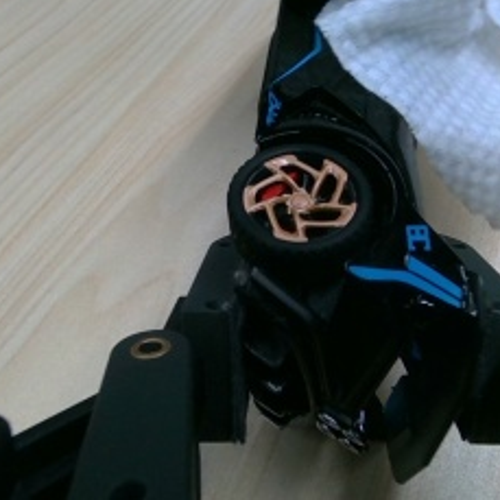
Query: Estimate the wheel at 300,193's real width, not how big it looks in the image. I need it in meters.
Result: ~0.024 meters
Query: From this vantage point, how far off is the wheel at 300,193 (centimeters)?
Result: ~8.3 centimeters
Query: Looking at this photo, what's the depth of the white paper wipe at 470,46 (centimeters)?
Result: ~10.2 centimeters
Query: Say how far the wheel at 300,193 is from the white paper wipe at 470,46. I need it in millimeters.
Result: ~53 millimeters
